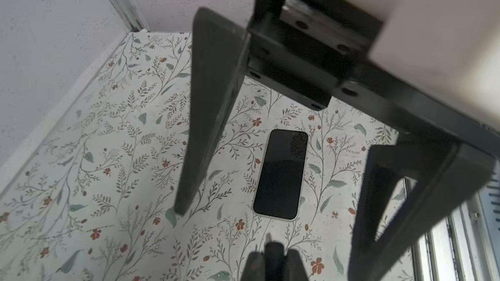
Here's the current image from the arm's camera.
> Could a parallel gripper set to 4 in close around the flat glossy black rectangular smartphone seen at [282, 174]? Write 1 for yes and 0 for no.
1
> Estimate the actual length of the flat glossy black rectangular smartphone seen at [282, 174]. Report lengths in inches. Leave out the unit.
5.7
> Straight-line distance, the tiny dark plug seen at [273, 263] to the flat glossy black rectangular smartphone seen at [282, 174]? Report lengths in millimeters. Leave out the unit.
332
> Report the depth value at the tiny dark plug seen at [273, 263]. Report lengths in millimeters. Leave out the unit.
86
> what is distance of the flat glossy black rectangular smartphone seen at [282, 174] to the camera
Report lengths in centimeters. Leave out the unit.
41.5
